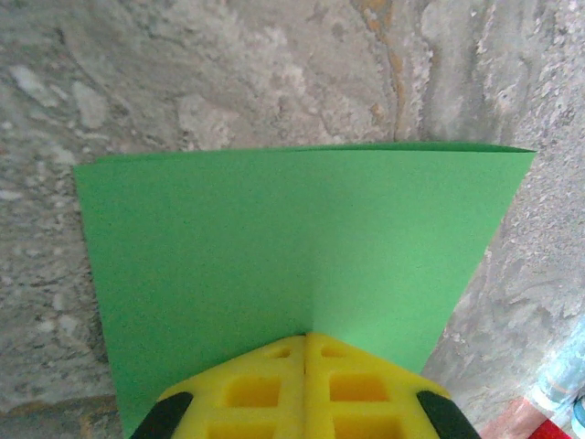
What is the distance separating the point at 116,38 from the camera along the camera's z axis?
0.043m

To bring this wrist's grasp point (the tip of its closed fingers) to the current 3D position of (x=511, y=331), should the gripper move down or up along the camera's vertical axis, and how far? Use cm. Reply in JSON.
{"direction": "down", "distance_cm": 2.2}

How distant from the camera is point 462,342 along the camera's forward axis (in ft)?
0.500

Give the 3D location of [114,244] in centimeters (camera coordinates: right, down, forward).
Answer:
(-2.8, 0.4, 5.4)

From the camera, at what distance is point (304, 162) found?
0.064 m

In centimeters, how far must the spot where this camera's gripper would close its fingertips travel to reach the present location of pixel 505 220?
8.1

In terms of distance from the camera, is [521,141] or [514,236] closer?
[521,141]

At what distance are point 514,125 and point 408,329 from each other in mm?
67

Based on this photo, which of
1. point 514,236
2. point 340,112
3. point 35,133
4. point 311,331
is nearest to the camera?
point 35,133

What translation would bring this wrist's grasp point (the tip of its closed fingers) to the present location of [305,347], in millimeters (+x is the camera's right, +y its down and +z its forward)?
(1, -6, -12)

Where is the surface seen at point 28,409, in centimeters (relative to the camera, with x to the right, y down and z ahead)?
(-4.6, 3.2, 6.1)

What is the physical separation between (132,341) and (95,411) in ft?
0.058

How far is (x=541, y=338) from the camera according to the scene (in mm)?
218

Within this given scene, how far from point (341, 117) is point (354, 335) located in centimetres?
6.2

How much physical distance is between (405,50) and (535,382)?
0.304m

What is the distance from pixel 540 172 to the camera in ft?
0.380

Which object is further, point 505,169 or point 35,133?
point 505,169

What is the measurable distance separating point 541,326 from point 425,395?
0.619 ft

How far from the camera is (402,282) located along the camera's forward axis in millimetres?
98

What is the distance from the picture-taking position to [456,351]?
0.503ft

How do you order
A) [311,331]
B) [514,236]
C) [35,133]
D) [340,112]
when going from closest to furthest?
[35,133] < [340,112] < [311,331] < [514,236]

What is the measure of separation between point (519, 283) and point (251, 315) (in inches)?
5.19

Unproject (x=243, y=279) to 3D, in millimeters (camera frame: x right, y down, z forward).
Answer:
(-10, 12, 70)

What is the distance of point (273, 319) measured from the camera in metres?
0.080

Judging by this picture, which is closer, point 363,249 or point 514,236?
point 363,249

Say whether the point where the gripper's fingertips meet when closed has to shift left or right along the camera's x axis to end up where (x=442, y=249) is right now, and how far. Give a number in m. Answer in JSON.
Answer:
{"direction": "right", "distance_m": 0.039}

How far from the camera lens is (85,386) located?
64mm
